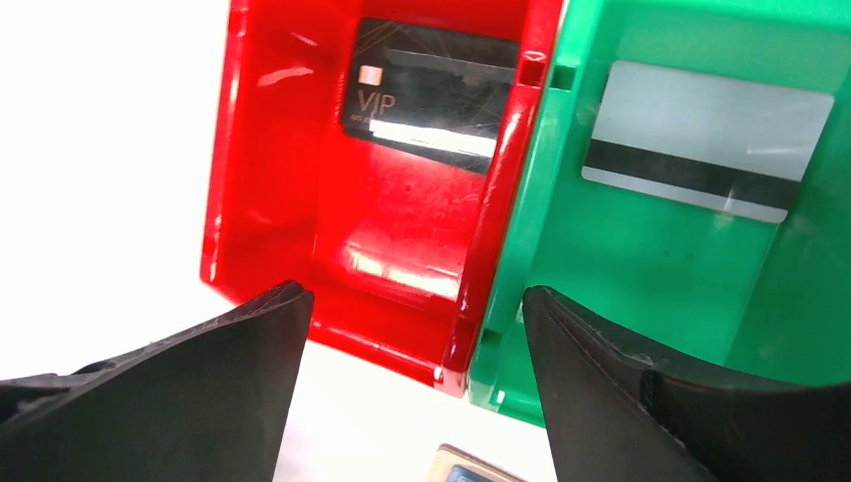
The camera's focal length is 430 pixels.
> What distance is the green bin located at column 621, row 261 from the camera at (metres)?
Roughly 0.206 metres.
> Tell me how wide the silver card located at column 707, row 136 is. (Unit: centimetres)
Roughly 5.5 centimetres.
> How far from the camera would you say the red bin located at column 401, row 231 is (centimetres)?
Roughly 22.9 centimetres.
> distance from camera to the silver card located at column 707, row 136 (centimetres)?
Roughly 18.6 centimetres.
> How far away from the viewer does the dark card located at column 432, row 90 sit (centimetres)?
Roughly 21.2 centimetres.
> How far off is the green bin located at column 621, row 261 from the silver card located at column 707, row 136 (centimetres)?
Roughly 6.6 centimetres.
